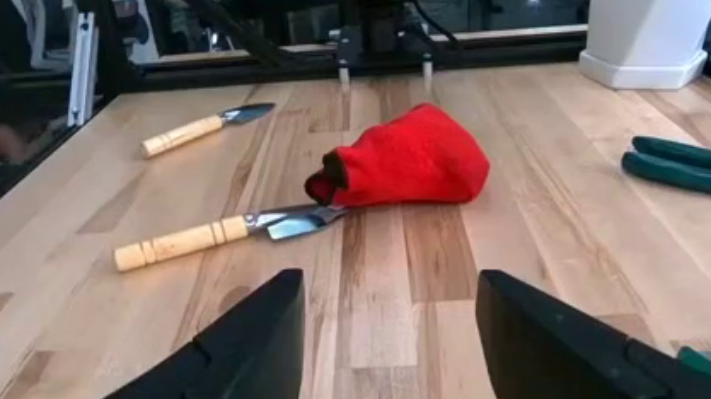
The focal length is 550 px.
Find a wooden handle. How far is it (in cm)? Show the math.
Pixel: (138, 254)
Opposite edges: (115, 261), (246, 224)
Size in the image = √((246 - 115)² + (261 - 224)²) = 136 px
Real size ≈ 9.3 cm
Distance from the camera = focal length · real size / size in the image = 550 · 9.3 / 136 = 37.6 cm
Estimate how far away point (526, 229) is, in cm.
38.9
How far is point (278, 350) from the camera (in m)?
0.079
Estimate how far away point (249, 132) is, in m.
0.589
